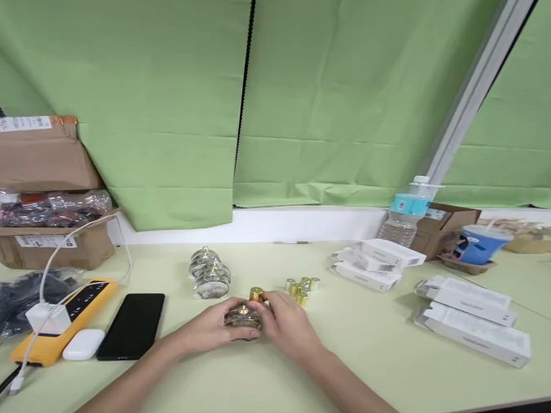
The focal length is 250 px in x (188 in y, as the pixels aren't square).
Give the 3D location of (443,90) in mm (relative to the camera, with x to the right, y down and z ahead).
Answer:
(479, -449, 905)

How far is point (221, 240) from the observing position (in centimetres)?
76.2

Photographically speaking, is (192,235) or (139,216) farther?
(192,235)

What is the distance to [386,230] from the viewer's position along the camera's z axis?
85.1cm

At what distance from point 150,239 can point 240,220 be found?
0.913 ft

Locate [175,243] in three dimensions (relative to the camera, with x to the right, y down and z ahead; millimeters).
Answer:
(-301, 149, 713)

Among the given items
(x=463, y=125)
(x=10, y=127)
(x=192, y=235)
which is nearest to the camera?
(x=10, y=127)

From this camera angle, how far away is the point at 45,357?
0.921ft

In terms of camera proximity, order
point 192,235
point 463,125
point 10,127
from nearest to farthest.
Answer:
point 10,127
point 192,235
point 463,125

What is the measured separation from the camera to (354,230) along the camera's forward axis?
3.026ft

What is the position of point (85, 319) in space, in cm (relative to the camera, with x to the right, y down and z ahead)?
(-31.5, 25.0, 35.4)

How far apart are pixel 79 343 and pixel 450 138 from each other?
1181 millimetres

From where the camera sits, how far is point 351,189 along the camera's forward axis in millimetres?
988

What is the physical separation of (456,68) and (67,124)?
105.3 cm

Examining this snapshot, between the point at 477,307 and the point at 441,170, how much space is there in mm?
651

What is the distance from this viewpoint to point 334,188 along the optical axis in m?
0.967

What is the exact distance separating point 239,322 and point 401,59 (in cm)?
94.5

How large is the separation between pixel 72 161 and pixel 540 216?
159.1cm

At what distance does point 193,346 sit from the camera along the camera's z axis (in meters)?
0.318

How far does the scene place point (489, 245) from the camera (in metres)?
0.769

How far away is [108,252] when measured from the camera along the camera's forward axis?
1.904ft
